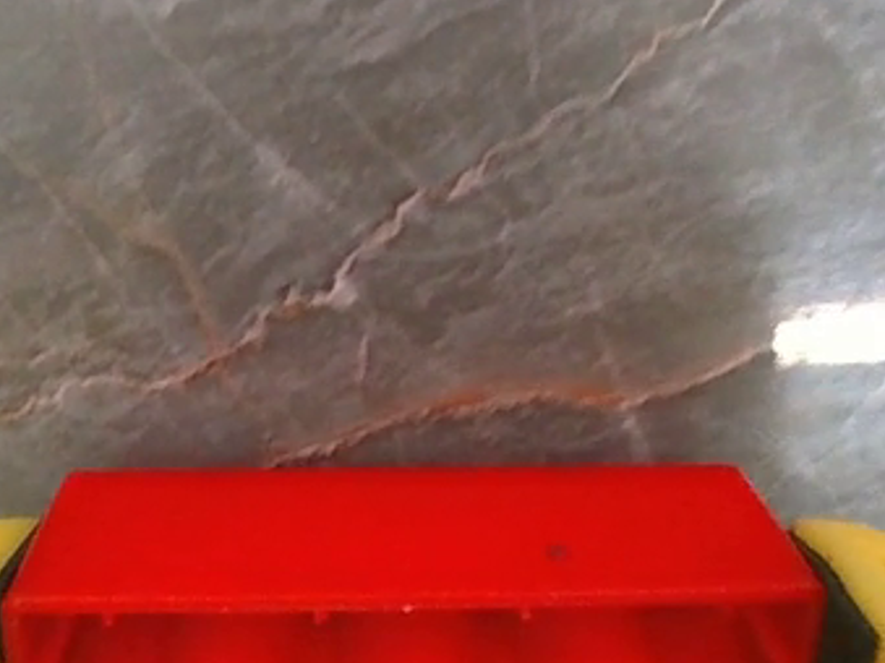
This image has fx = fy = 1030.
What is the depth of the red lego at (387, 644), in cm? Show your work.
True size ~ 6.3 cm
Edge pixels: (6, 644), (815, 644)
Size in the image = 815 - 6 = 809 px
Distance = focal length * true size / size in the image = 1030 * 6.3 / 809 = 8.0 cm
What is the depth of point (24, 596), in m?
0.076
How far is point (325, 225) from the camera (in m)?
0.095
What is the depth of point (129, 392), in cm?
9.8
